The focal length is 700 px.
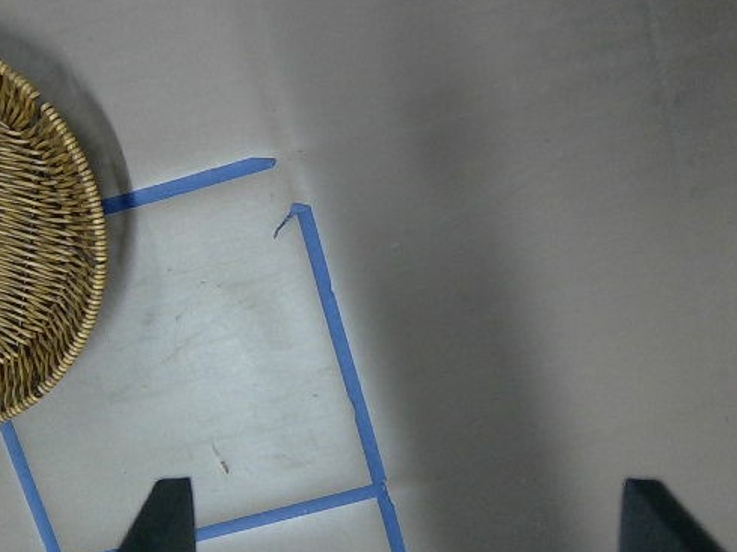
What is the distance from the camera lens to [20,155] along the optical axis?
1.370 feet

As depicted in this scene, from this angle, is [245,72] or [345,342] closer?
[245,72]

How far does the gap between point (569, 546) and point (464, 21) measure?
14.05 inches

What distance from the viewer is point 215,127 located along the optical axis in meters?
0.426

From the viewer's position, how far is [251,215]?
439 mm

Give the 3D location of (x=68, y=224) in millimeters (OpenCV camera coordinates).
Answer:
(-185, -32, 426)

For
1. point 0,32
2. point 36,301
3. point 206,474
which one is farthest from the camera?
point 206,474

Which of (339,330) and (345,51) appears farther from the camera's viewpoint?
(339,330)

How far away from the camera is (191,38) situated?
16.23 inches

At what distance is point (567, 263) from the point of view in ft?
1.497

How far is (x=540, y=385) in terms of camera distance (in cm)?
46.9

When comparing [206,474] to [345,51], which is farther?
[206,474]

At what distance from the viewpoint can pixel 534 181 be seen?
17.44 inches

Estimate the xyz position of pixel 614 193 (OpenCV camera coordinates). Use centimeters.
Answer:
(15.5, -5.2, 45.0)

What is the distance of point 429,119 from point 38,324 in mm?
278

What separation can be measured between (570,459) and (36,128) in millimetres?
399

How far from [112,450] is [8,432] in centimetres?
7.0

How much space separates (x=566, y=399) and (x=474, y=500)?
93mm

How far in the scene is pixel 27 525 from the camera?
18.76 inches

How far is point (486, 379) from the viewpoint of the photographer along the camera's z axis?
1.529ft

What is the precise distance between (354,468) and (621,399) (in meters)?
0.186

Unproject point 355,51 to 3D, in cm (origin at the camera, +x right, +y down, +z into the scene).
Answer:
(-0.8, -13.4, 41.9)

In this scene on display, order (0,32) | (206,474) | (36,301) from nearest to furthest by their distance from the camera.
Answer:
1. (0,32)
2. (36,301)
3. (206,474)
